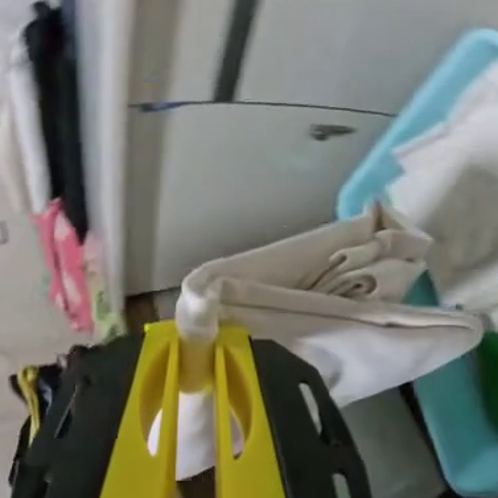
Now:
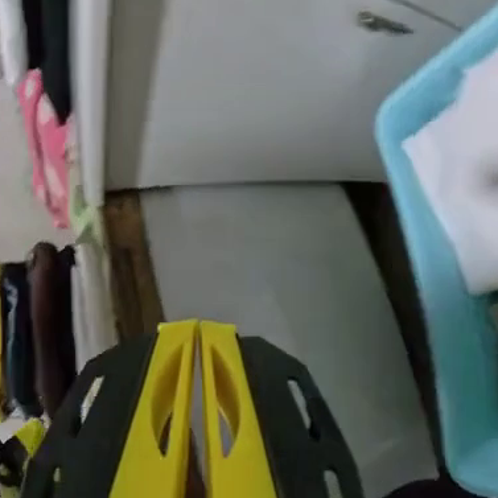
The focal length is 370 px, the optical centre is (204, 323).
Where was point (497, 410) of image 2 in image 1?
[483, 425]
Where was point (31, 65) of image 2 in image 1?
[53, 195]
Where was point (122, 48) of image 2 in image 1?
[133, 184]
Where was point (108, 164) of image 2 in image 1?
[129, 273]
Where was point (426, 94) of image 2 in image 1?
[372, 178]
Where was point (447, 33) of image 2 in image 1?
[384, 121]
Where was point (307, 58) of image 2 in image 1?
[274, 169]
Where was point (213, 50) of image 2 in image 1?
[201, 176]
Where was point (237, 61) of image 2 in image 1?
[220, 181]
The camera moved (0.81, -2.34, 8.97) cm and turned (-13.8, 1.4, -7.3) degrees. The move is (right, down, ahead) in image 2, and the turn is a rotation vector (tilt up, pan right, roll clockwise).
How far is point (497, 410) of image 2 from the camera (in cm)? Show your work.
Match in image 1: (483, 425)
Lens distortion: too large to triangulate
Estimated depth ≈ 37.8 cm
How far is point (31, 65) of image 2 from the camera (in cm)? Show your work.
Match in image 1: (53, 195)
Lens distortion: too large to triangulate
Estimated depth ≈ 38.9 cm
